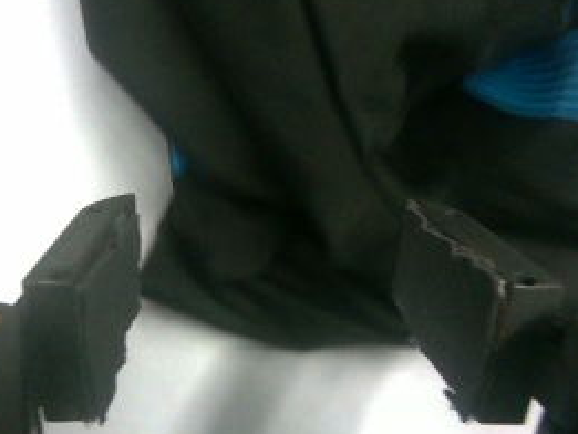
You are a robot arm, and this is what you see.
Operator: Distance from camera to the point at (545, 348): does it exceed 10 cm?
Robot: no
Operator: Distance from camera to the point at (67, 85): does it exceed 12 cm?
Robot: yes
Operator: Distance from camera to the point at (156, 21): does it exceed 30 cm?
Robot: no
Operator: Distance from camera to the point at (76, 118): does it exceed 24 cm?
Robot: no
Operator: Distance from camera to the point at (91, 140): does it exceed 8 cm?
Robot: yes
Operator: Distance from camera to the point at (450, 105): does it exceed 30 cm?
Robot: no
